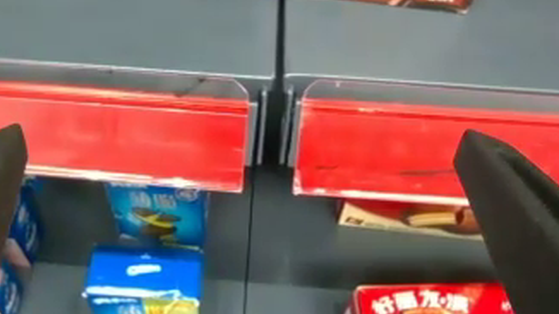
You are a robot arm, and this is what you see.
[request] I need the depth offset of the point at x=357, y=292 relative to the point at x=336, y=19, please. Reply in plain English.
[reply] Roughly 253 mm farther from the camera.
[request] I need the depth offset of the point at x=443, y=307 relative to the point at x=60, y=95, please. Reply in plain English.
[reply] Roughly 276 mm farther from the camera.
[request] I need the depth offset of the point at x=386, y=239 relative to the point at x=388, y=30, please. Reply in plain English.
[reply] Roughly 398 mm farther from the camera.
